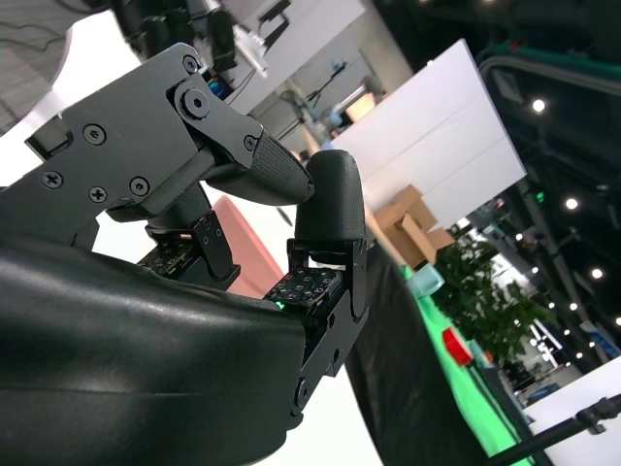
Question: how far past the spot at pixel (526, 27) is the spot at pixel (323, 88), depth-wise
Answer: 0.81 m

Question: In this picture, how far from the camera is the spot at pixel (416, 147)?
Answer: 2.44 m

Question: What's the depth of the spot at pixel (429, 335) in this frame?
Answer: 1.02 m

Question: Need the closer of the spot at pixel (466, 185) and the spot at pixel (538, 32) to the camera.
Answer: the spot at pixel (466, 185)

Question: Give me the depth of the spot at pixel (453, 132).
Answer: 2.43 m

